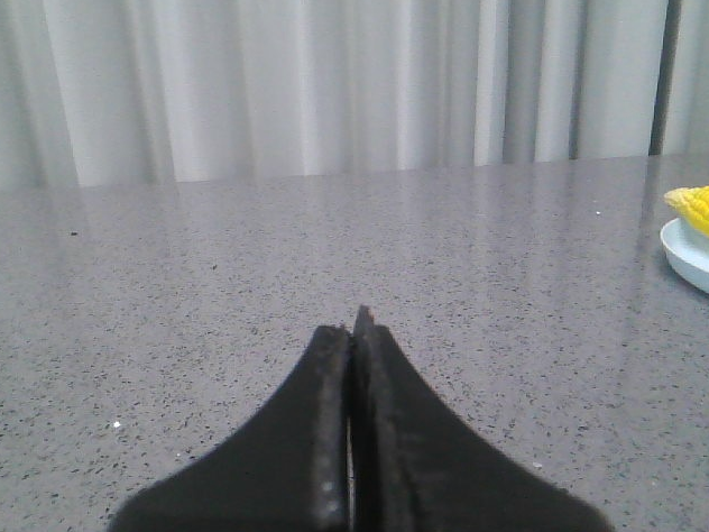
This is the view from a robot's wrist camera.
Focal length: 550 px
camera depth of the point at [125, 431]: 0.266 m
Euclidean the point at [125, 431]–the point at [610, 82]: 0.738 m
depth at the point at [580, 406]: 0.266 m
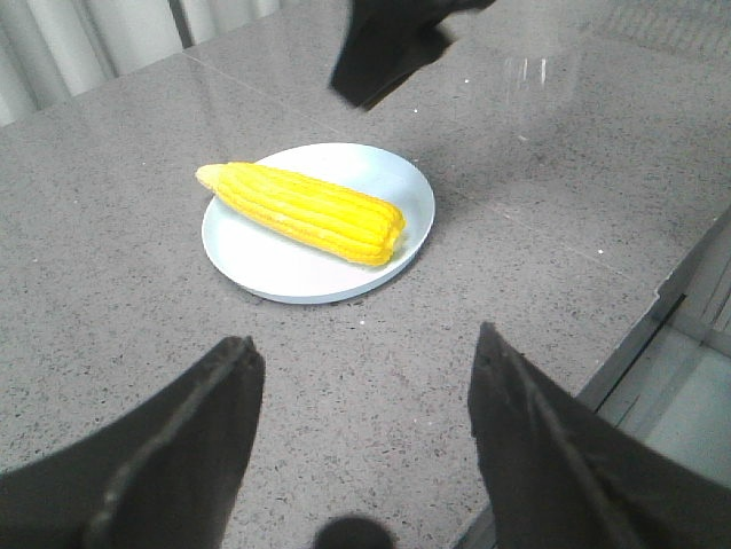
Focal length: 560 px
camera depth of the point at [446, 65]: 0.635 m
Euclidean the point at [337, 181]–the point at [667, 140]: 0.295 m
depth at the point at [667, 140]: 0.498 m
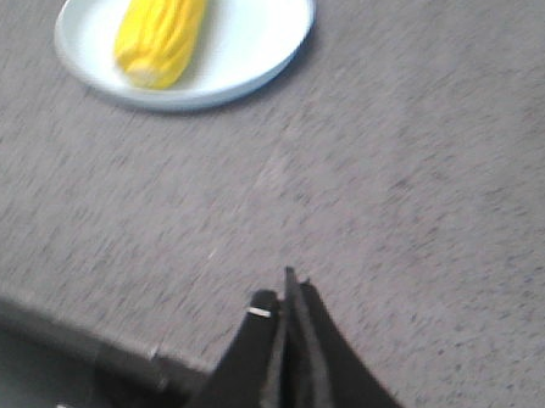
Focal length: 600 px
camera depth of the point at [206, 193]: 0.360 m
Euclidean the point at [206, 193]–the point at [318, 309]: 0.262 m
depth at the point at [229, 39]: 0.451 m
